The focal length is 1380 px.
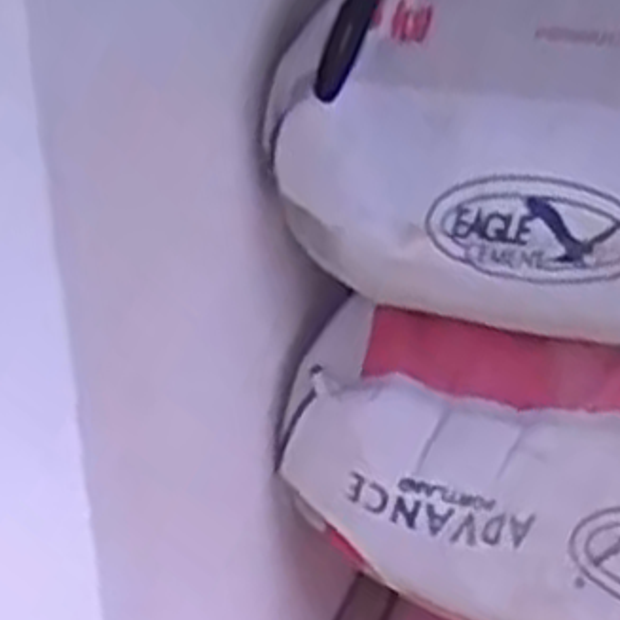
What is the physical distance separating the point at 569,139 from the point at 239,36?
0.166 meters

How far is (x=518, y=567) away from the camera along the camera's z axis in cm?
63.3

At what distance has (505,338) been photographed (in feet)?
2.074

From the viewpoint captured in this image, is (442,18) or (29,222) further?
(29,222)

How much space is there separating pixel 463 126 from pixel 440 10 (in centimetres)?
5.1

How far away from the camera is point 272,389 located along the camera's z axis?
2.169ft

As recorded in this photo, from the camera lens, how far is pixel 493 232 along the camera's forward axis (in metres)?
0.571

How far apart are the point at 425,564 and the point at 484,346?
105 mm

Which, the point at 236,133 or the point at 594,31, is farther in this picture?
the point at 236,133

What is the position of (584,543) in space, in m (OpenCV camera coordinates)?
(0.126, 0.107, 0.622)

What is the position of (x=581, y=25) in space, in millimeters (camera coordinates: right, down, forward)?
(110, -115, 562)

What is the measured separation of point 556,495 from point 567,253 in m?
0.122

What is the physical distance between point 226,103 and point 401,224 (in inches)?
4.24

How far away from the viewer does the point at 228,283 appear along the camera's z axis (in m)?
0.659

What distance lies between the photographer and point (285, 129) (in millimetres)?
588

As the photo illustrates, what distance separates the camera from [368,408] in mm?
630

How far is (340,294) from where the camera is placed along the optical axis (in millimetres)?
657

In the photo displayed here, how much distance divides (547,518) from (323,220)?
0.561 ft

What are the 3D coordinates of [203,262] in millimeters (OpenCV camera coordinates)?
(-50, -22, 660)

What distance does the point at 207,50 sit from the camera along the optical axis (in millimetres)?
635

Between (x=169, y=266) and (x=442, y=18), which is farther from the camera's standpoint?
(x=169, y=266)
